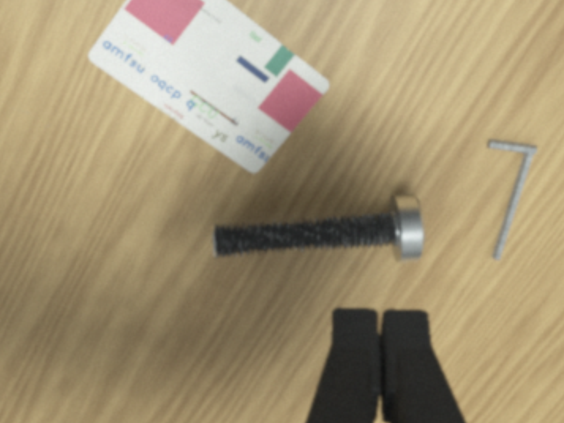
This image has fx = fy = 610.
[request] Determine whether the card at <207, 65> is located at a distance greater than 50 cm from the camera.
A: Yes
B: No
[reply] B
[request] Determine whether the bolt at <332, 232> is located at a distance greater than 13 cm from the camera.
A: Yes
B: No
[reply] A
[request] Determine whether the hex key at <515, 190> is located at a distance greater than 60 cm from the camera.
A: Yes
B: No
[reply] B
